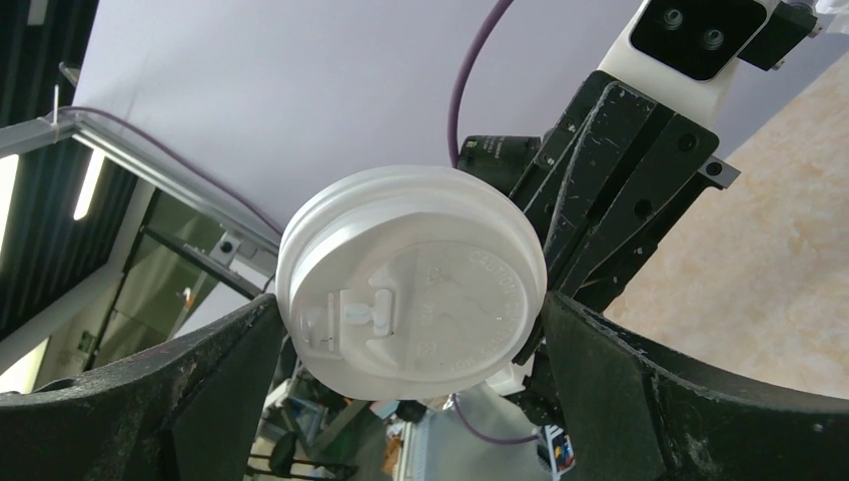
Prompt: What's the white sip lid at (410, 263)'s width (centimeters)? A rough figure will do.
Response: 8 centimeters

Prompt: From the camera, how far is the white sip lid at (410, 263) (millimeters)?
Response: 121 millimeters

